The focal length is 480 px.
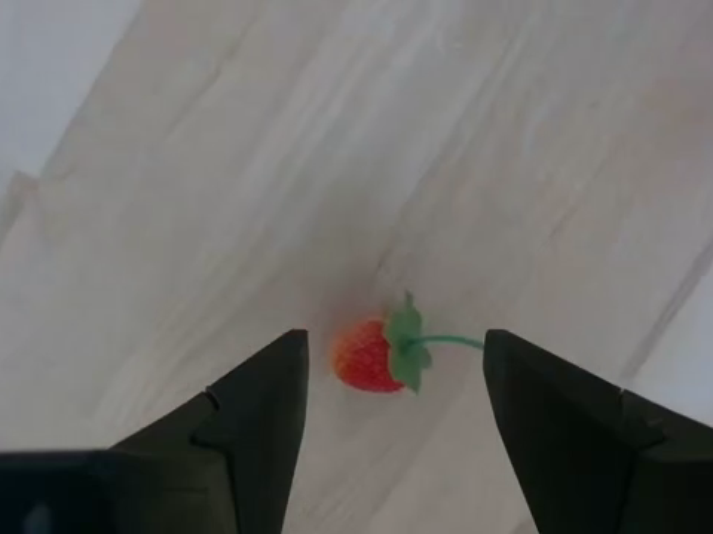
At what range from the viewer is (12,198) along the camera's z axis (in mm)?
136

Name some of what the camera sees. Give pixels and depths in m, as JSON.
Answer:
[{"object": "small red strawberry", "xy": [373, 356], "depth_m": 0.136}]

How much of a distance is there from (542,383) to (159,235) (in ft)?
0.367

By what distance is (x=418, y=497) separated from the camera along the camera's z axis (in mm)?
159

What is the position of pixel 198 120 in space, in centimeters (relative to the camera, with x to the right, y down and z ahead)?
(-4.5, -4.2, 13.8)

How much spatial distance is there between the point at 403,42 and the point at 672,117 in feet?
0.293

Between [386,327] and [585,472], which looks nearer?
[585,472]

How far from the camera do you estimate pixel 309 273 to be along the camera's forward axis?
0.482 feet

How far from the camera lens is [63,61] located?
0.133 meters

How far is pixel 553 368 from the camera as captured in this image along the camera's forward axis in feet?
0.272

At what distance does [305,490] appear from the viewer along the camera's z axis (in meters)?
0.155

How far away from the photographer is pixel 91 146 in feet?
0.447

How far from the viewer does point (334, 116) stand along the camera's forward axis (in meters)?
0.142

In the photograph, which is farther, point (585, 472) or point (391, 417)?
point (391, 417)

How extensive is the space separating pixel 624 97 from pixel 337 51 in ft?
0.296

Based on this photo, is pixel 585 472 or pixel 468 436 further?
pixel 468 436

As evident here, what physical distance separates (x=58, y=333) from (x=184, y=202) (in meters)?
0.054

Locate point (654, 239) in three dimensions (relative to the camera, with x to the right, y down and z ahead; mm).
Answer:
(98, -9, 156)
